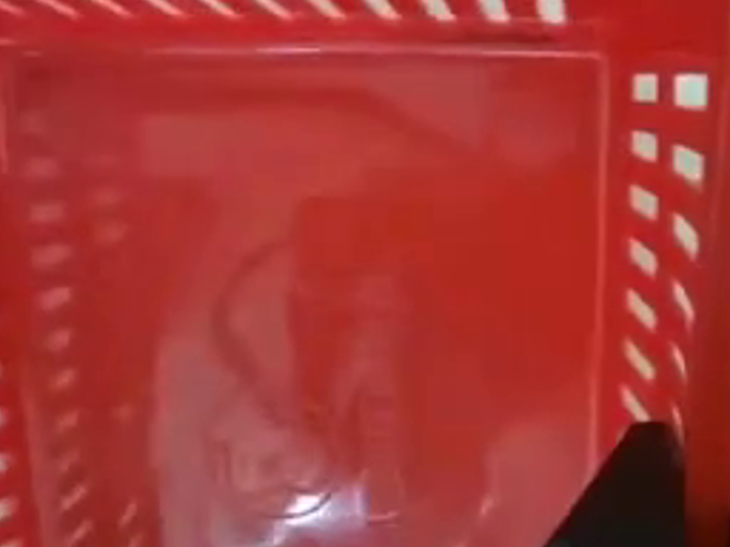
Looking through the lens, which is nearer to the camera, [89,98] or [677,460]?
[677,460]

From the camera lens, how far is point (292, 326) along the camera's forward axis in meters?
0.184

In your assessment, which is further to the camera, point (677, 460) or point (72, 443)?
point (72, 443)

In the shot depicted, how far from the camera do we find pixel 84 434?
194 mm

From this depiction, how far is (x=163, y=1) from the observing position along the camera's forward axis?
0.158 metres

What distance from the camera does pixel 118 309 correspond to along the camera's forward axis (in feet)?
0.617

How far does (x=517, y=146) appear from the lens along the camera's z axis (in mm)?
167

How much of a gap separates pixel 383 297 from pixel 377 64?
43mm

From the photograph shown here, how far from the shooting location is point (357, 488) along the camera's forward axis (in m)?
0.190

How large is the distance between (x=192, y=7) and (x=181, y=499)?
95 mm

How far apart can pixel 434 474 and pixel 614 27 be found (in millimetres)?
95

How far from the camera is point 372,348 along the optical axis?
18.3cm

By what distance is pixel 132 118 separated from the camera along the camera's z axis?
17.8cm

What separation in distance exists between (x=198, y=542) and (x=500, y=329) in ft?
0.249

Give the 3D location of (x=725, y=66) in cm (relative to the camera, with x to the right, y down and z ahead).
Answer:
(2.8, -1.6, 6.8)

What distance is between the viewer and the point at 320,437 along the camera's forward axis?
0.620 feet

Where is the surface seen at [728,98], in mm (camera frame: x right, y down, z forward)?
(28, -14, 67)

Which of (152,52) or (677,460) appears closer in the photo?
(677,460)

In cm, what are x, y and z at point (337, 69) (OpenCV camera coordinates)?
(-0.4, -3.6, 17.0)

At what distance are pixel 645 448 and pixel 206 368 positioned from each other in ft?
0.375

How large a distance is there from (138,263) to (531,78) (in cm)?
8.1
